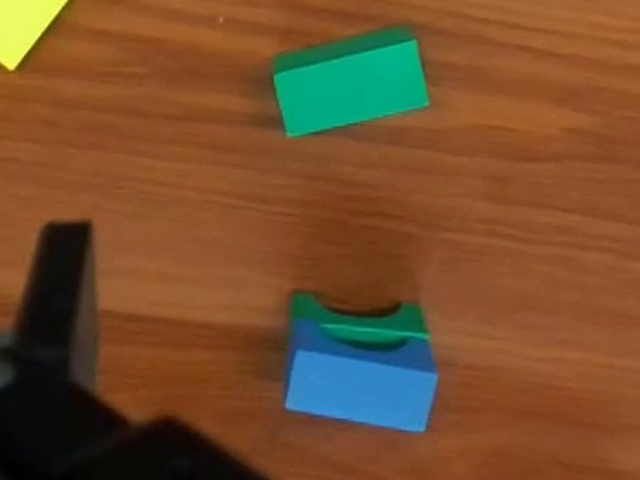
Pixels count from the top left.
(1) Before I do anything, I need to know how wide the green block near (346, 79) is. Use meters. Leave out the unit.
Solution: 0.034
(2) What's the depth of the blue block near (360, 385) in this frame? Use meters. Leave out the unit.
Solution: 0.465
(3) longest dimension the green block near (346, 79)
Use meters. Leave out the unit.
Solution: 0.057
